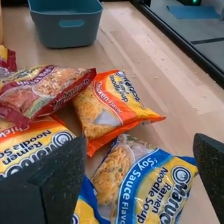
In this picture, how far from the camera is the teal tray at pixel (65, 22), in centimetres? 38.7 centimetres
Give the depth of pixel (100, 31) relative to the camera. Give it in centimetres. 51.1 centimetres
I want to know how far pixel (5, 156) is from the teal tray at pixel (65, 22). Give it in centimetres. 28.9 centimetres
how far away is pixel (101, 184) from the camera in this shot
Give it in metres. 0.210 metres
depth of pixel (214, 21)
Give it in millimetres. 2666 millimetres
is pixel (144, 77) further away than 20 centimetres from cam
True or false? true
